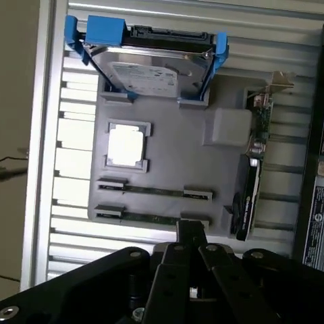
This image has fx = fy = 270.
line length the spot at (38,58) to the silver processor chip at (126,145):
16.6 cm
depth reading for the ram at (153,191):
35.0 cm
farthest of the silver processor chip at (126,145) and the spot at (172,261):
the silver processor chip at (126,145)
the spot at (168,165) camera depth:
34.8 cm
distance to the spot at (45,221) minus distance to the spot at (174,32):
17.2 cm
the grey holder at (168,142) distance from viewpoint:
34.7 cm
